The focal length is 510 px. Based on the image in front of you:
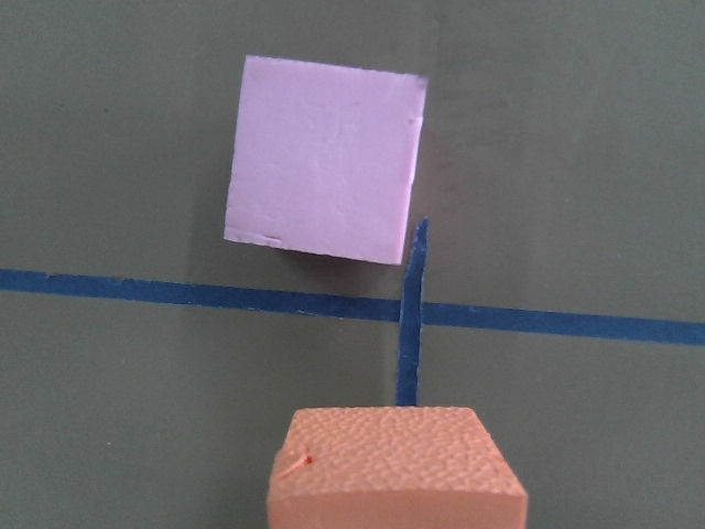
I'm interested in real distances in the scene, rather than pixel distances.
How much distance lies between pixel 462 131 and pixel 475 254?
5.3 centimetres

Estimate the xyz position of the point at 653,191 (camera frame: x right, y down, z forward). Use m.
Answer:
(0.128, -0.032, 0.217)

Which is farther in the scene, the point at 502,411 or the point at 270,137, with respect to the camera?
the point at 502,411

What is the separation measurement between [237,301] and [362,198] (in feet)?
0.292

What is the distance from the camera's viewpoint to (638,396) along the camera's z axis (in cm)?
21.9

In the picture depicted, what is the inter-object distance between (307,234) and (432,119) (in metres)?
0.089

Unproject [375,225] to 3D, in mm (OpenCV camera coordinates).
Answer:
(7, -14, 167)

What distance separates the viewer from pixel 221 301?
0.227m

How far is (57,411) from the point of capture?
23.4 centimetres

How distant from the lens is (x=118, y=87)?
229 millimetres

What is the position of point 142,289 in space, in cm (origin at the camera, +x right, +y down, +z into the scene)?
(-9.4, 1.0, 23.0)

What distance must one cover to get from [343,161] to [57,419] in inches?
7.12

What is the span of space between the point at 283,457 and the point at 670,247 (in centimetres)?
18.8

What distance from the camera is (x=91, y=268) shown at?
0.759 feet

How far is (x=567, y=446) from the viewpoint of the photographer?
221mm

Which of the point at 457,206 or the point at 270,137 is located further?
the point at 457,206

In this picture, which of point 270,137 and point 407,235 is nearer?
point 270,137

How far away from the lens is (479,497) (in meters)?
0.104

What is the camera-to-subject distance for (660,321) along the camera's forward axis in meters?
0.218

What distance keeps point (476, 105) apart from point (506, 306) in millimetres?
88

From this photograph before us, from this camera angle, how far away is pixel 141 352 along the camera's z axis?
23.1 centimetres
